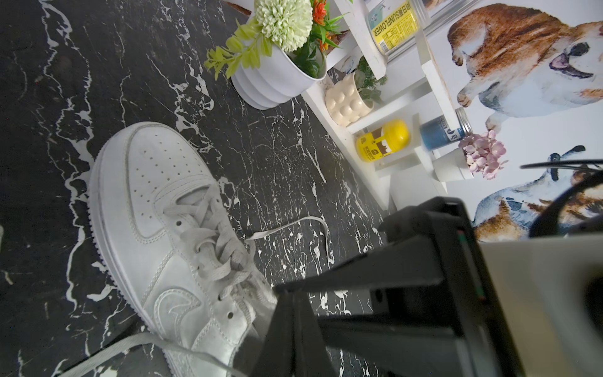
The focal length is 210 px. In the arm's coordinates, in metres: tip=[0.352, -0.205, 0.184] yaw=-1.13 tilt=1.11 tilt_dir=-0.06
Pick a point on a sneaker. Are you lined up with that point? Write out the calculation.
Sneaker: at (187, 276)
Where the gripper would land if lowered vertically: (213, 298)
Offset right in the image ≈ -0.013 m
Offset up in the image ≈ 0.013 m
Image right, in the arm's axes = (cos(yaw), sin(yaw)) = (cos(-1.13), sin(-1.13)) = (0.427, -0.904)
Image up, in the arm's axes = (-sin(yaw), cos(yaw)) = (0.904, 0.427)
Move = offset right · image right + offset up · image up = -0.013 · (0.427, -0.904) + 0.013 · (0.904, 0.427) = (0.006, 0.017) m
New position = tip + move = (0.352, -0.205) + (0.006, 0.017) = (0.358, -0.188) m
Length of the move = √(0.006² + 0.017²) = 0.018 m
Lined up (within 0.02 m)? 0.018 < 0.02, so yes
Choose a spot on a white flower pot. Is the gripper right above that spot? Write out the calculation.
White flower pot: at (268, 85)
Where the gripper would land if lowered vertically: (213, 298)
Offset right in the image ≈ 0.051 m
Offset up in the image ≈ 0.253 m
Image right, in the arm's axes = (cos(yaw), sin(yaw)) = (cos(-1.13), sin(-1.13)) = (0.427, -0.904)
Image up, in the arm's axes = (-sin(yaw), cos(yaw)) = (0.904, 0.427)
Move = offset right · image right + offset up · image up = 0.051 · (0.427, -0.904) + 0.253 · (0.904, 0.427) = (0.250, 0.062) m
New position = tip + move = (0.352, -0.205) + (0.250, 0.062) = (0.602, -0.143) m
Length of the move = √(0.250² + 0.062²) = 0.258 m
Lined up (within 0.02 m)? 0.258 ≥ 0.02, so no
